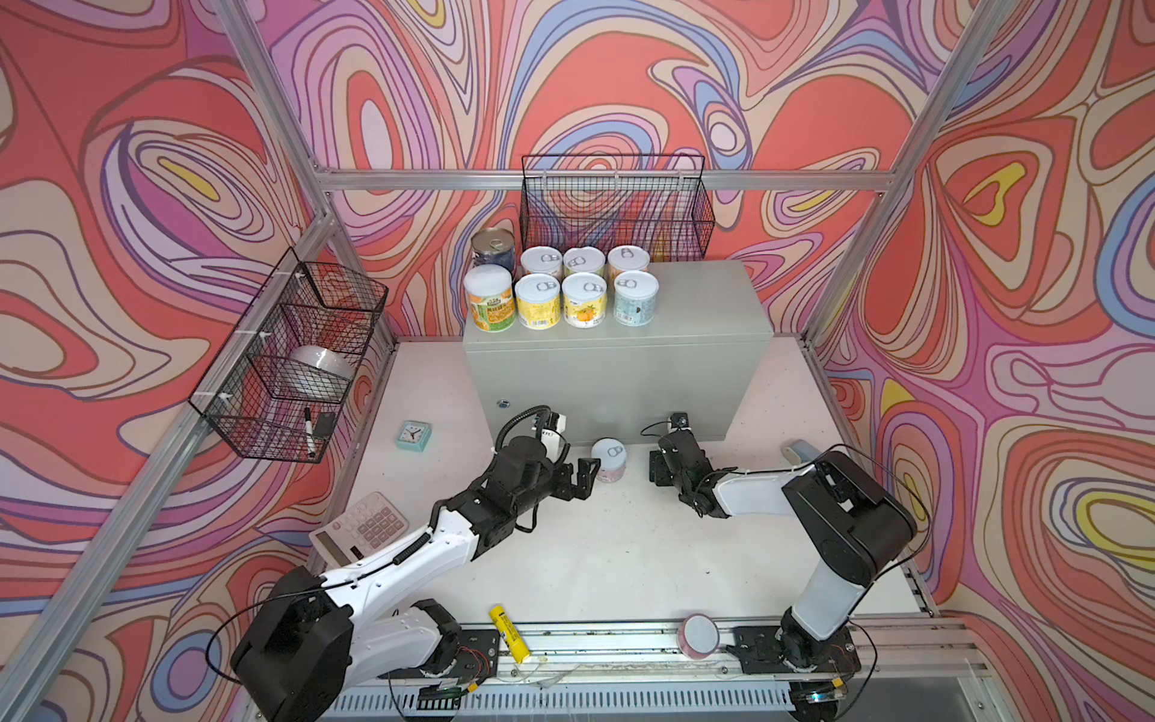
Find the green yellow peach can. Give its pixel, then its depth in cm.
(492, 316), 72.8 cm
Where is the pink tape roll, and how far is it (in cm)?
(698, 636), 72.6 cm
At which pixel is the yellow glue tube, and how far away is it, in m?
(505, 626), 0.758 m
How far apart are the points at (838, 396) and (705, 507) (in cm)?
68.5
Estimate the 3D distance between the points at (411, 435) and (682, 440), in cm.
60.9
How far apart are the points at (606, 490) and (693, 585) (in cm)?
24.7
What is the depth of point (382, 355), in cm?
125.2
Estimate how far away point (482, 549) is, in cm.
60.0
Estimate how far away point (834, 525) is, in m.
0.49
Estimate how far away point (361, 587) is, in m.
0.45
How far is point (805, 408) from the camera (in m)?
1.09
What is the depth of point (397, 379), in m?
1.18
